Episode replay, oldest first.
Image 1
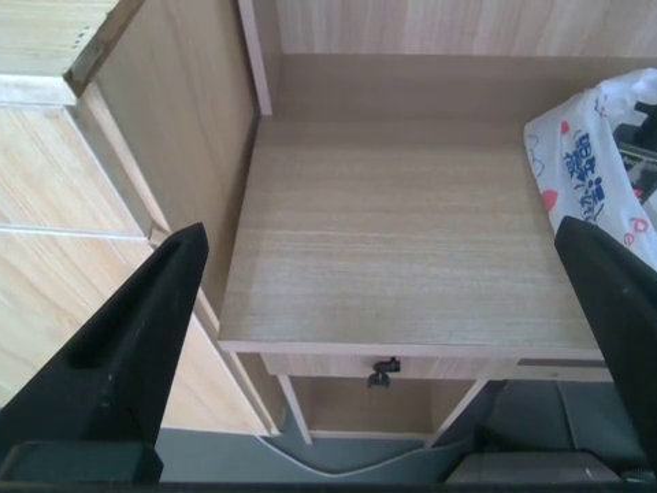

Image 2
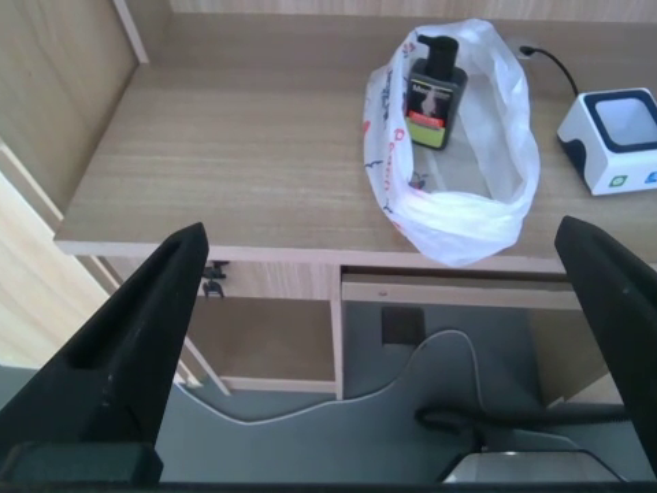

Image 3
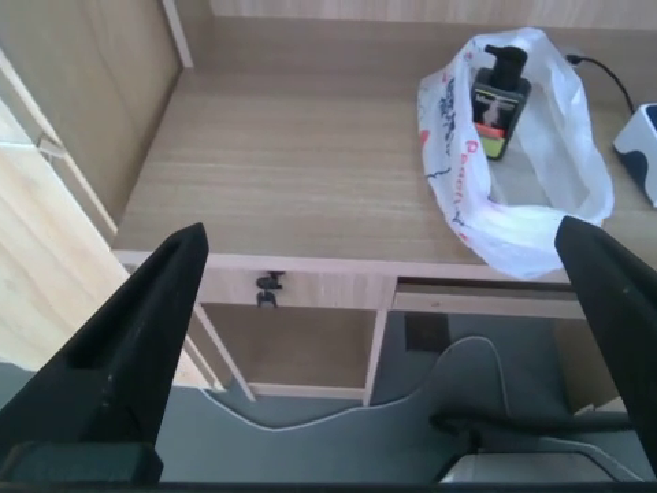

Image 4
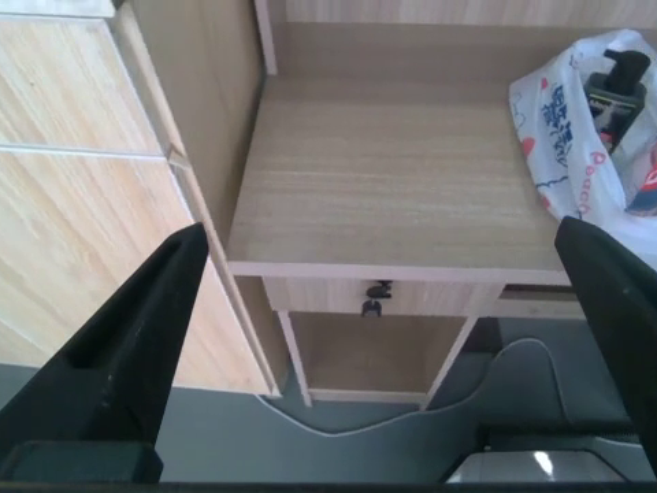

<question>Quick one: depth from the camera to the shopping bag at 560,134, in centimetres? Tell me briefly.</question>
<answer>I'd say 49 cm.</answer>
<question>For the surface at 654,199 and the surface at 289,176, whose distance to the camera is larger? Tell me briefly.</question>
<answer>I'd go with the surface at 289,176.</answer>
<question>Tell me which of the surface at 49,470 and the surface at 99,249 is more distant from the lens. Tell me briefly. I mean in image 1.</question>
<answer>The surface at 99,249 is more distant.</answer>
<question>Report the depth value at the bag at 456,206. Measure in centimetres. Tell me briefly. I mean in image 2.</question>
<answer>That's 40 cm.</answer>
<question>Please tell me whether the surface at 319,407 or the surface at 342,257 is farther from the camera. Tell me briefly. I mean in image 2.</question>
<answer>The farther one is the surface at 319,407.</answer>
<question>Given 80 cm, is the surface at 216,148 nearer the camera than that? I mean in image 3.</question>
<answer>Yes</answer>
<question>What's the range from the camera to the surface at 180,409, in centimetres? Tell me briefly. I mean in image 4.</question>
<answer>Maybe 105 cm.</answer>
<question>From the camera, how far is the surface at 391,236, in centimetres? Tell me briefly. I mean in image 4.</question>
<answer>It's about 48 cm away.</answer>
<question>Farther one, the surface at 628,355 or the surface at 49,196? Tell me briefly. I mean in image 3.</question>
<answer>The surface at 49,196 is deeper.</answer>
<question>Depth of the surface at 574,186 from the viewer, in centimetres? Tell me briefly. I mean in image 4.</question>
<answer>Depth: 45 cm.</answer>
